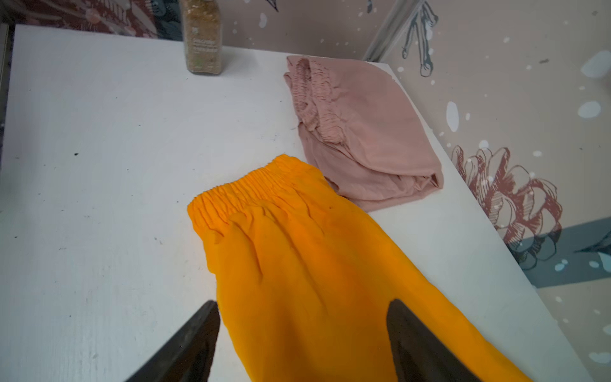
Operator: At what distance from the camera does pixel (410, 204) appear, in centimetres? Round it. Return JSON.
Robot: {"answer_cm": 39}
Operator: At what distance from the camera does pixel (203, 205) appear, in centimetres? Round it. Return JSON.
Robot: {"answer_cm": 22}
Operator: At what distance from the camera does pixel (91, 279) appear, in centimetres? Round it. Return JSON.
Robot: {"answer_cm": 20}
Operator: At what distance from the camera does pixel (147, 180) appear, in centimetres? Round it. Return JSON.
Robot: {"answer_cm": 25}
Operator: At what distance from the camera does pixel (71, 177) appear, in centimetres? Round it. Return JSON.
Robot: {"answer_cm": 23}
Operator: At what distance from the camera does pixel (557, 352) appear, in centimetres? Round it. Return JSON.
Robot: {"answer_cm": 36}
